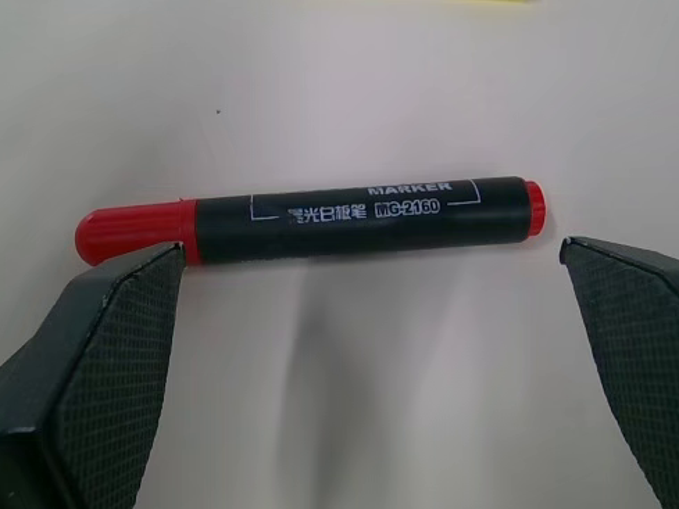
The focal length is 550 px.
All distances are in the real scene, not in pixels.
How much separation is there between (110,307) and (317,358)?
73 mm

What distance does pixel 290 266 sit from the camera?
5.87 inches

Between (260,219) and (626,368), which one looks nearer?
(626,368)

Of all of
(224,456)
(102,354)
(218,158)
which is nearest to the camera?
(102,354)

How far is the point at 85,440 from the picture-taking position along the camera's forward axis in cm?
6.1

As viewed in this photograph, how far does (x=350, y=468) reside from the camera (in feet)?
0.394

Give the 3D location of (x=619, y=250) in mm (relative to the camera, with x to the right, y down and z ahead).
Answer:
(45, -1, 89)

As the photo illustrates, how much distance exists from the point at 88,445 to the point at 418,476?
0.078m

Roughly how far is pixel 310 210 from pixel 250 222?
1.5 cm

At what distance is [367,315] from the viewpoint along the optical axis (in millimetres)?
142

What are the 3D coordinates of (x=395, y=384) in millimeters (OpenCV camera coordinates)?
(13, 31, 132)

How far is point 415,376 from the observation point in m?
0.133

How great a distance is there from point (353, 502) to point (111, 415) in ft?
0.218

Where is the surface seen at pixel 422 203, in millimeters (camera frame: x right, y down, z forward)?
(21, -13, 138)

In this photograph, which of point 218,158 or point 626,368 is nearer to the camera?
point 626,368

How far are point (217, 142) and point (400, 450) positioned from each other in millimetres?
102

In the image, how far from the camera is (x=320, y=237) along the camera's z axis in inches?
5.30

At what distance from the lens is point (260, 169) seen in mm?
163

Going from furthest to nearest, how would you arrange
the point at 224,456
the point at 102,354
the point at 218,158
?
the point at 218,158 > the point at 224,456 > the point at 102,354

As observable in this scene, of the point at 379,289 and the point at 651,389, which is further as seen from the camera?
the point at 379,289

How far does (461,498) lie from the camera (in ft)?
0.386

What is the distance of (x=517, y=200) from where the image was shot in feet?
0.463

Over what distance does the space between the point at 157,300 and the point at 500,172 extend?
118 mm
